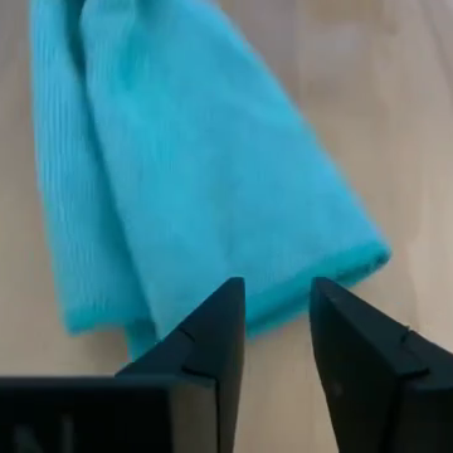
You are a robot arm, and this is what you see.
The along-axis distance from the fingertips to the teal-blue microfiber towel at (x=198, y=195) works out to 5 centimeters.
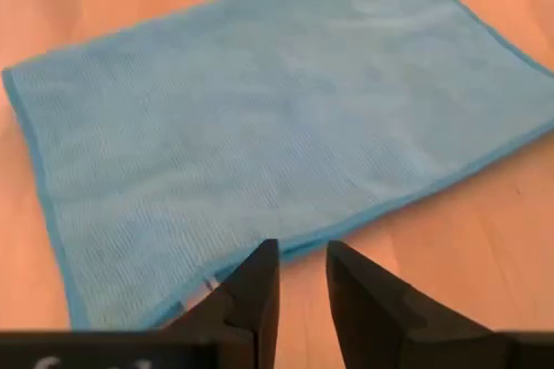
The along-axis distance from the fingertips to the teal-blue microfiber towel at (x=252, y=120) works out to 12 centimeters.
